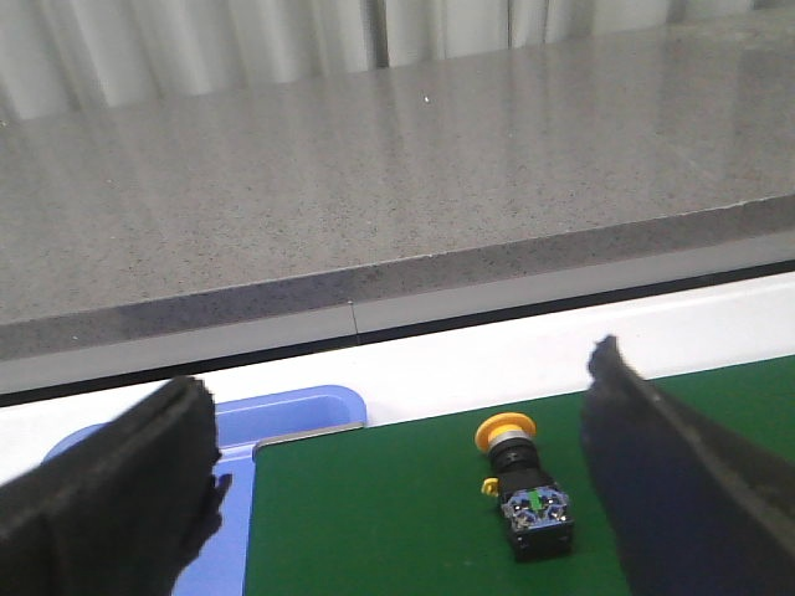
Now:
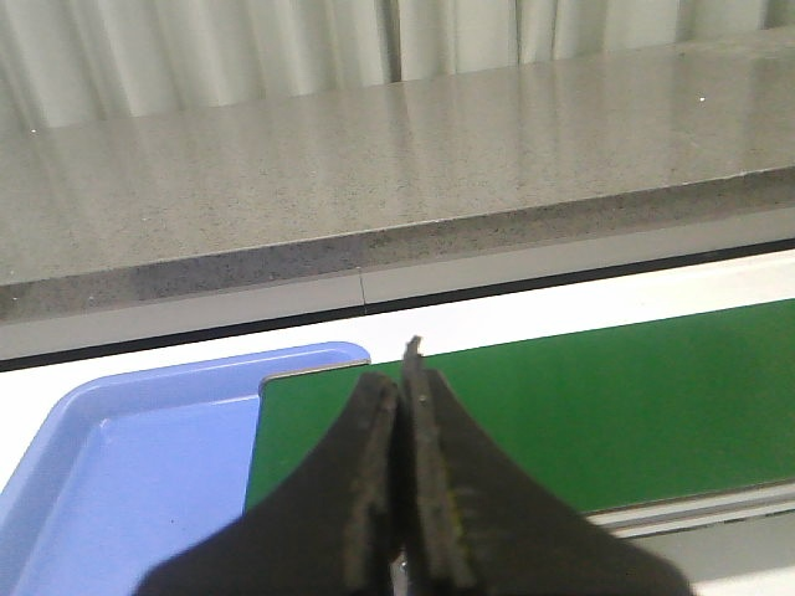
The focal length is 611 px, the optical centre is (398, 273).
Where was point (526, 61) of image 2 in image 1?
[517, 44]
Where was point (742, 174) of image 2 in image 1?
[741, 203]
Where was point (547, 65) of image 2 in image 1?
[539, 50]
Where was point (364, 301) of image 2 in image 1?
[357, 330]
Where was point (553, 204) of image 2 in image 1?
[549, 236]
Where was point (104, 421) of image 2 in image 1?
hidden
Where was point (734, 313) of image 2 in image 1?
[734, 373]
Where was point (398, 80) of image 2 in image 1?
[384, 65]
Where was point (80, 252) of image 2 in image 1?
[60, 288]
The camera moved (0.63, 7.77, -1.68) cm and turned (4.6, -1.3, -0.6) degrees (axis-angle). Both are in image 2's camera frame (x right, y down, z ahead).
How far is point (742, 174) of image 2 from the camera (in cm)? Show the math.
In image 1: (741, 203)
Lens distortion: small
Corrected for the turn = (741, 203) rotated by (-4.6, 1.3, 0.6) degrees = (758, 255)
Parallax in y = 255 − 174 = 81 px
Pixels from centre = 255 − 273 = -18 px
Depth = (focal length × move down − pixels from centre × move ahead) / parallax = (611 × 7.77 − (-18) × (-1.68)) / 81 = (4747.47 − 30.24) / 81 = 4717.23 / 81 = 58.2 cm
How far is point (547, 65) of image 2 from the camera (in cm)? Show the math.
In image 1: (539, 50)
Lens distortion: small
Corrected for the turn = (539, 50) rotated by (-4.6, 1.3, 0.6) degrees = (552, 105)
Parallax in y = 105 − 65 = 40 px
Pixels from centre = 105 − 273 = -168 px
Depth = (focal length × move down − pixels from centre × move ahead) / parallax = (611 × 7.77 − (-168) × (-1.68)) / 40 = (4747.47 − 282.24) / 40 = 4465.23 / 40 = 111.6 cm
